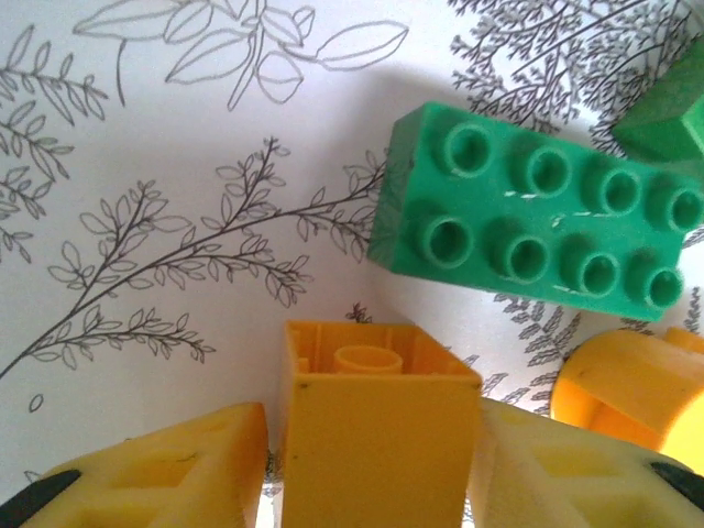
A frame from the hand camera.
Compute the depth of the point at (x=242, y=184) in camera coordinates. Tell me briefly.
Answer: 8.9 centimeters from the camera.
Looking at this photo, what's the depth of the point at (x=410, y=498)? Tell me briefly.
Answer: Roughly 7.8 centimeters from the viewpoint.
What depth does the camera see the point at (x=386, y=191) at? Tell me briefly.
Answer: Around 8.9 centimeters.
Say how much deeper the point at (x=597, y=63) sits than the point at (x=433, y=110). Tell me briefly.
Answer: It's 2.5 centimeters farther away.
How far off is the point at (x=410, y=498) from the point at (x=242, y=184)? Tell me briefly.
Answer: About 6.9 centimeters apart.
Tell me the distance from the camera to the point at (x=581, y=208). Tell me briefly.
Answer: The depth is 8.4 centimeters.
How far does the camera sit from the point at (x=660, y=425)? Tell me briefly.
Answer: The point at (x=660, y=425) sits about 8.3 centimeters away.
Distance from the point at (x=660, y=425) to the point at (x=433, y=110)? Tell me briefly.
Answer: Estimated: 7.5 centimeters.
